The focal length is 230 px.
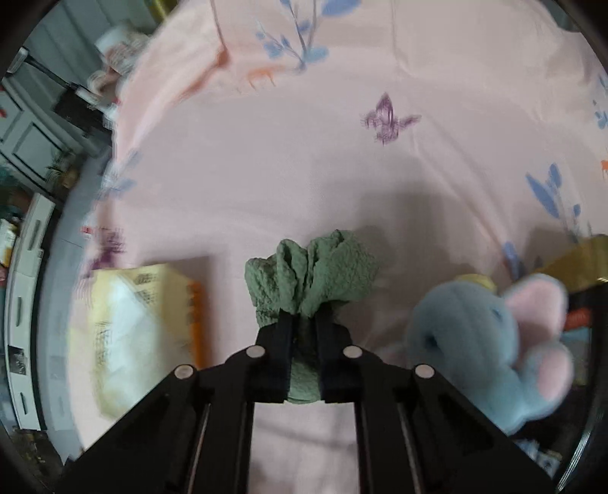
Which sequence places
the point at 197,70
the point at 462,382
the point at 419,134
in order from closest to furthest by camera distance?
1. the point at 462,382
2. the point at 419,134
3. the point at 197,70

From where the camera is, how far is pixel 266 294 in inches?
4.58

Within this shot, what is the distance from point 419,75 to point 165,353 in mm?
385

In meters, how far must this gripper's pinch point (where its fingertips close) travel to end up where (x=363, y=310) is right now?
0.039

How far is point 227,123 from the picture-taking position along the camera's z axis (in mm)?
230

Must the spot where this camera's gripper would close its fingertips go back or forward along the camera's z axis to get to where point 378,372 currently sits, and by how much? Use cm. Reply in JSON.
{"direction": "back", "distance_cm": 6.4}

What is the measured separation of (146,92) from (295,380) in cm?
49.6

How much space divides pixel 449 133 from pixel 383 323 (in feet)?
0.606

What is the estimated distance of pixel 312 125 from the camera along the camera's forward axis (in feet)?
0.675

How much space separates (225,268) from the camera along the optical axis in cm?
17.1

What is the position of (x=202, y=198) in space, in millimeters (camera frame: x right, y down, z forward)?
(-96, -46, 198)

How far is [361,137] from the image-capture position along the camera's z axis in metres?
0.192

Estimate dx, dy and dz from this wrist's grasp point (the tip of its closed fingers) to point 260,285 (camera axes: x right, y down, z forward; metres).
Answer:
(-0.025, -0.018, -0.010)

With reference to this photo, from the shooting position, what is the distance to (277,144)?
0.204m

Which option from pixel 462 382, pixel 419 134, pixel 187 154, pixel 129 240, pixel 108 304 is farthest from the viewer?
pixel 187 154

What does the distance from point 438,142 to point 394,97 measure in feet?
0.245

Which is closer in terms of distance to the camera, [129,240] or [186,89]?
[129,240]

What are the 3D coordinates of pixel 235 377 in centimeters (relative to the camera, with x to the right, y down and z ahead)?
(-2.3, 4.1, 6.4)

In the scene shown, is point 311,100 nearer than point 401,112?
No

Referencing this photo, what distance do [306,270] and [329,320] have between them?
29mm

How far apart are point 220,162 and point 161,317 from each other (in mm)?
158

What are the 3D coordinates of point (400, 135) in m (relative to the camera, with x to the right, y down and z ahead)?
(0.087, -0.105, 0.184)

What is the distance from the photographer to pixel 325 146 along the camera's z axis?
194 millimetres

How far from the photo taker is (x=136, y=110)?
0.985 feet

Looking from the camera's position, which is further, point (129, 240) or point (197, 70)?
point (197, 70)

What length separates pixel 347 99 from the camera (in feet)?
0.692

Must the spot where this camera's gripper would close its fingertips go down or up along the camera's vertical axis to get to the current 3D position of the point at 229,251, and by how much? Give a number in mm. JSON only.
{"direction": "up", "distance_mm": 35}
